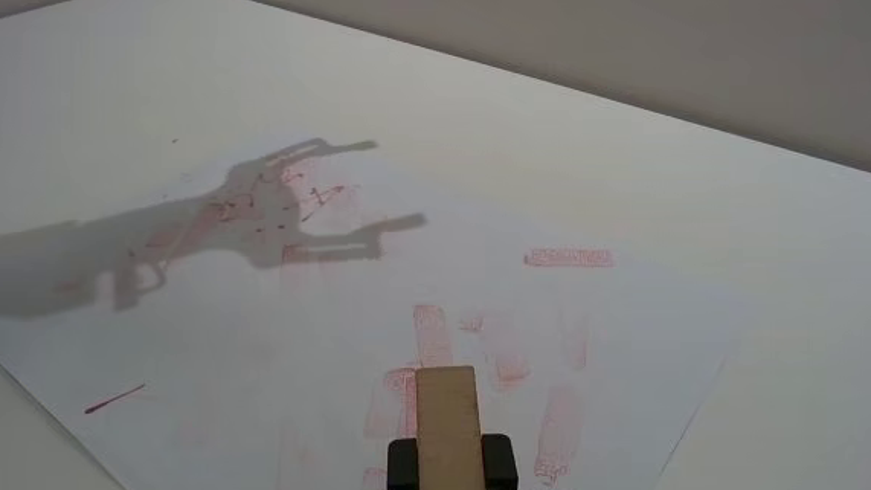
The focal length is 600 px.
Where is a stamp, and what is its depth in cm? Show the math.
Pixel: (447, 428)
Edges: (416, 461), (483, 457)
Size in pixels = √((483 − 416)² + (461 − 457)²) = 67 px
Physical size ≈ 1.8 cm
Depth = focal length × physical size / size in pixels = 600 × 1.8 / 67 = 16.1 cm
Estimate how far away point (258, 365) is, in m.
0.232
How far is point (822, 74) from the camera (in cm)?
32.1
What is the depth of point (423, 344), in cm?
23.1
